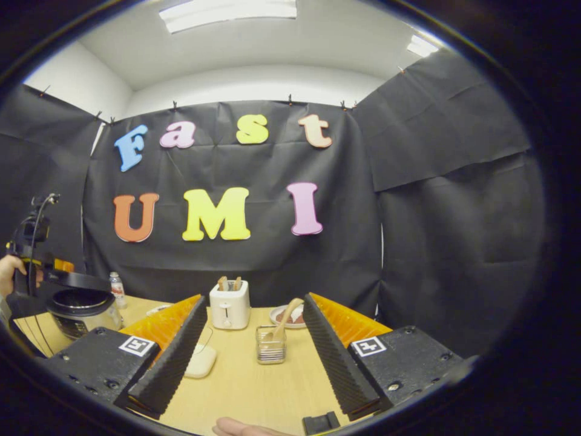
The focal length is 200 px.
Question: Which is the more faraway one, point <333, 270> or the chopstick holder seen at <270, 351>?
Answer: point <333, 270>

Question: I need the actual distance from the wooden spoon seen at <285, 315> to the chopstick holder seen at <270, 351>, not the on-screen one. Measure in centimeters.
Answer: 11.9 cm

Question: Need the camera-distance difference: the toaster seen at <229, 304> minus the wooden spoon seen at <285, 315>. Measure in centimeters.
Answer: 10.6 cm

Question: From the camera, how far is point <120, 159>, in centimeters?
Answer: 82.6 cm

Question: Work out how far point <224, 177> is from the camera's viewpoint. Measure in centimeters.
Answer: 98.4 cm

Question: Work out how far point <345, 256> is from the camera's viewpoint. Measure in centimeters.
Answer: 102.3 cm

Question: What's the camera's distance to point <314, 289>, in centimeters?
Answer: 97.9 cm

